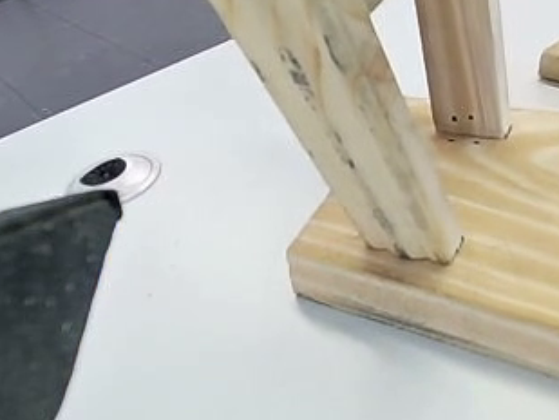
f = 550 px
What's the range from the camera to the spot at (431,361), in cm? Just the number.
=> 21.7
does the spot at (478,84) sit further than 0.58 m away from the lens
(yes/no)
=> No.
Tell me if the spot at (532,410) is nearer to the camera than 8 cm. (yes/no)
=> No.
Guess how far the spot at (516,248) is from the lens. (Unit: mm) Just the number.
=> 212
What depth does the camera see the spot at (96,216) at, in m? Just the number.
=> 0.092
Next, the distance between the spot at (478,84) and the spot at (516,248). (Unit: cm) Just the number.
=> 8.4
